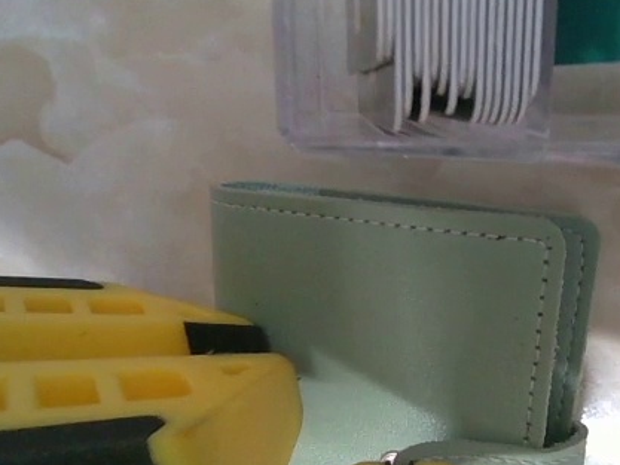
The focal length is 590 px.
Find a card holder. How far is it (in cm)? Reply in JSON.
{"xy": [430, 320], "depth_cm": 10.5}
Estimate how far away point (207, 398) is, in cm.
8.6
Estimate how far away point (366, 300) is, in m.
0.109
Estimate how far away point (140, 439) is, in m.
0.073
